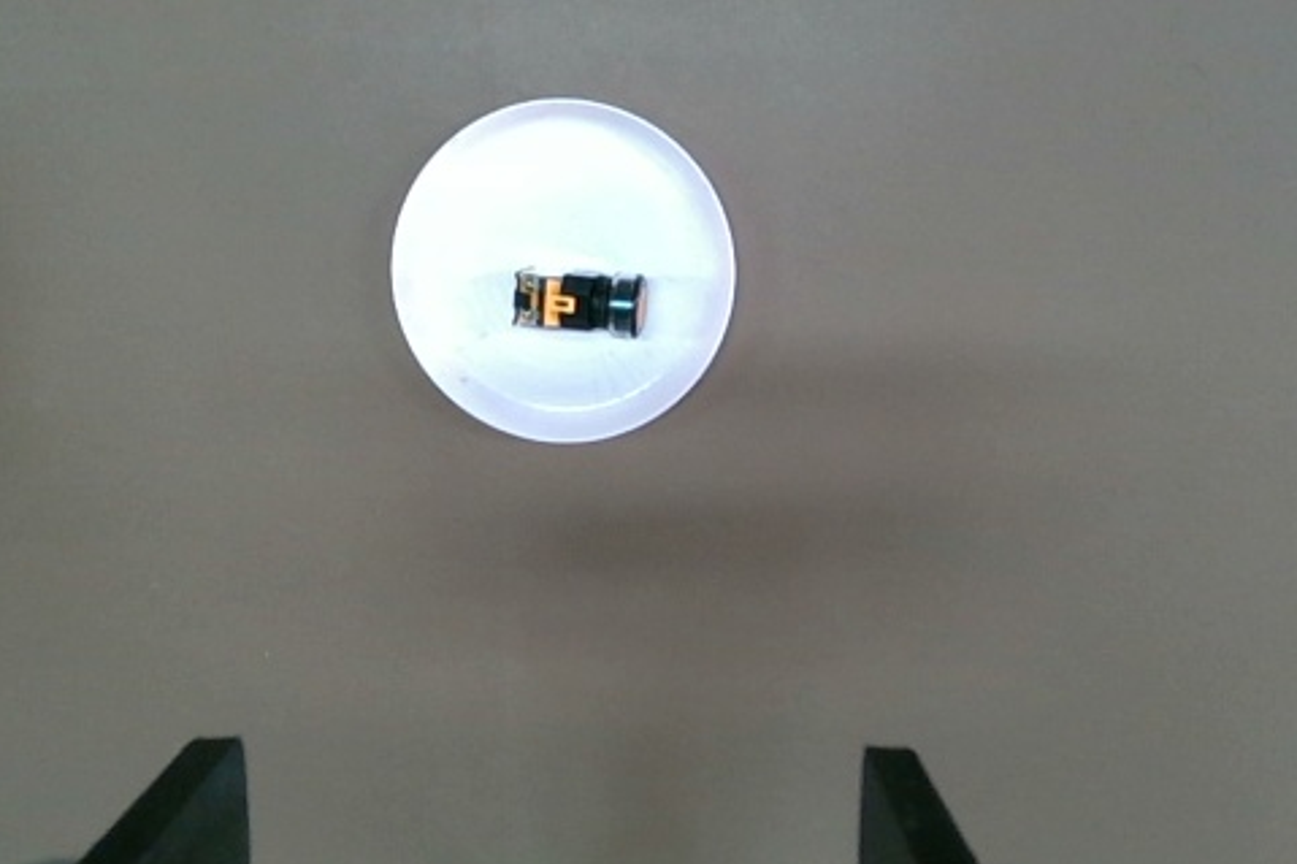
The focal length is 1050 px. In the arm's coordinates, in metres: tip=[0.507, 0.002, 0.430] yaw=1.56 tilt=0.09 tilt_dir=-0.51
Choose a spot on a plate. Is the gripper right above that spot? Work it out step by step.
Plate: pixel (556, 185)
Spot straight below the gripper: (635, 353)
Error right in the image ≈ -0.042 m
Error up in the image ≈ 0.093 m
Image right, in the arm's axes = (cos(yaw), sin(yaw)) = (cos(1.56), sin(1.56)) = (0.011, 1.000)
Image up, in the arm's axes = (-sin(yaw), cos(yaw)) = (-1.000, 0.011)
Move = error right × image right + error up × image up = -0.042 × (0.011, 1.000) + 0.093 × (-1.000, 0.011) = (-0.093, -0.041) m
Goal = tip + move = (0.507, 0.002) + (-0.093, -0.041) = (0.414, -0.039) m
Distance to move = √((-0.093)² + (-0.041)²) = 0.102 m
Lined up (within 0.02 m)? 0.102 ≥ 0.02, so no
